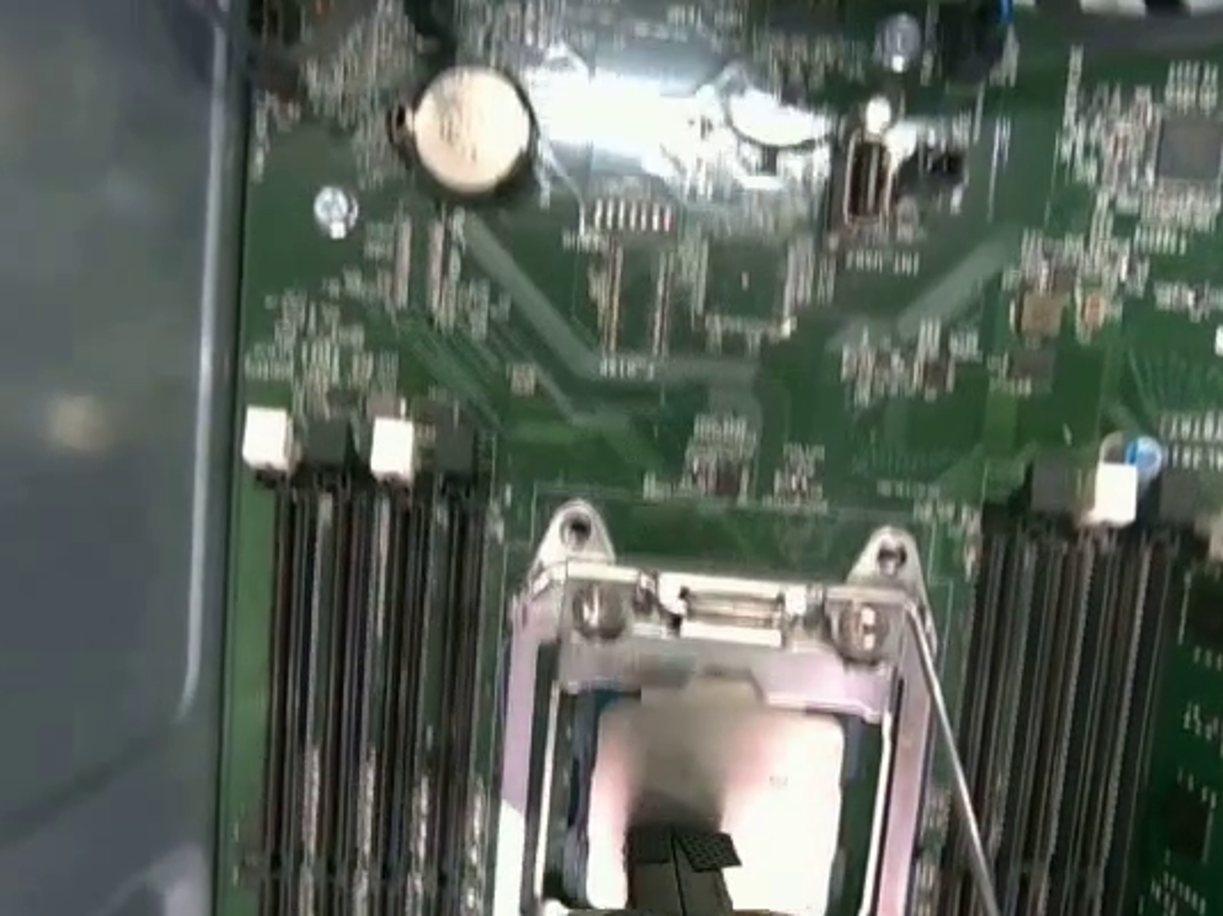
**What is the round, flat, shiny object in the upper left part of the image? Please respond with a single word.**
Battery

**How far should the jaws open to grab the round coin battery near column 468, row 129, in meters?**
0.02 m

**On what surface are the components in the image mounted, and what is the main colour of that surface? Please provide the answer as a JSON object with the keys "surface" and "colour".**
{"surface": "circuit board", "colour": "green"}

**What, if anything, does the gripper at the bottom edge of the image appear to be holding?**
The gripper does not appear to be holding any object.

